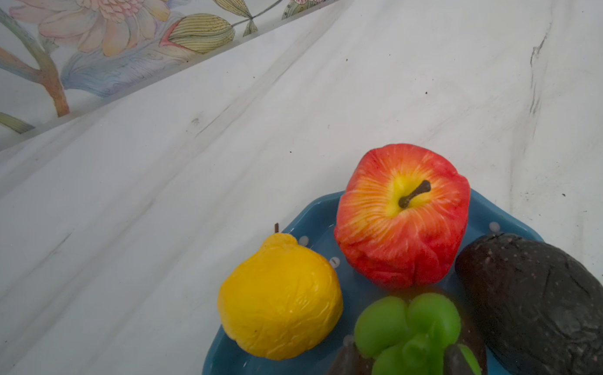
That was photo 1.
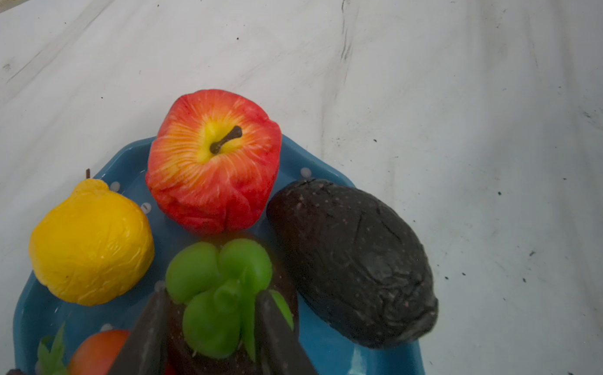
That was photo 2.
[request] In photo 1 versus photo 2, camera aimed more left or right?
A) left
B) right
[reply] A
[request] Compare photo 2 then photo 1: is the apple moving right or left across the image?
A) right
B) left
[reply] A
